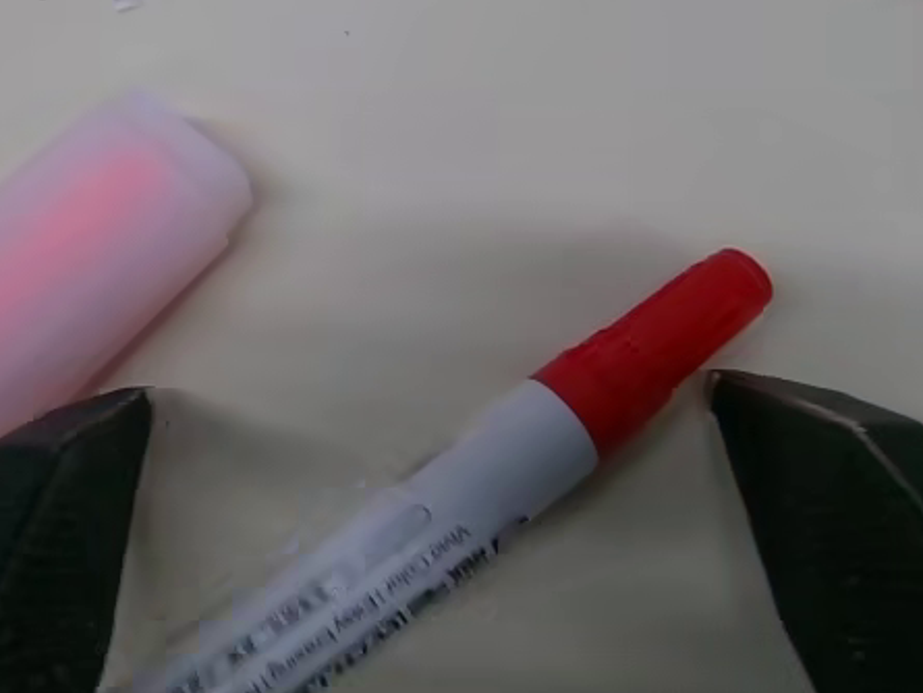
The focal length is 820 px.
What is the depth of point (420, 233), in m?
0.114
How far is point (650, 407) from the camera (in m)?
0.098
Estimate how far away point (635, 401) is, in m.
0.096
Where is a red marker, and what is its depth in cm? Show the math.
Position in the image: (614, 368)
Opposite edges: (378, 500), (449, 590)
Apparent span = √((449 − 378)² + (590 − 500)²) = 115 px
True span ≈ 1.3 cm
Depth = focal length × true span ÷ apparent span = 820 × 1.3 ÷ 115 = 9.3 cm
